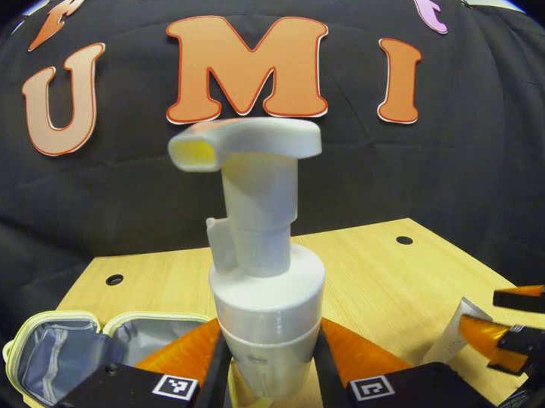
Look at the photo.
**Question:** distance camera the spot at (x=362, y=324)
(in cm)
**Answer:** 38.3

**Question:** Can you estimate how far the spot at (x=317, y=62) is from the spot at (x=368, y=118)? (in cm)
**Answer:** 21.5

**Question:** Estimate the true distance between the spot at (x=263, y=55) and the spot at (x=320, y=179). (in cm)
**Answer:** 39.7

